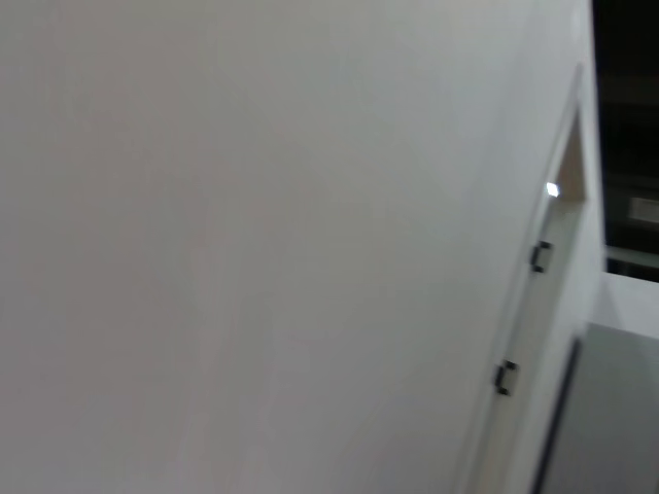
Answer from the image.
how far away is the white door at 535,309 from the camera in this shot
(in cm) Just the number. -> 222.3
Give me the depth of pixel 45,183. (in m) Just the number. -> 0.358
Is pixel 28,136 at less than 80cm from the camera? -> Yes.
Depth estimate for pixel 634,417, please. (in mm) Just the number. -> 2652
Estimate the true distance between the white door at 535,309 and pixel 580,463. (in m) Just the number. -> 0.882
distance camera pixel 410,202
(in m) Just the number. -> 0.833
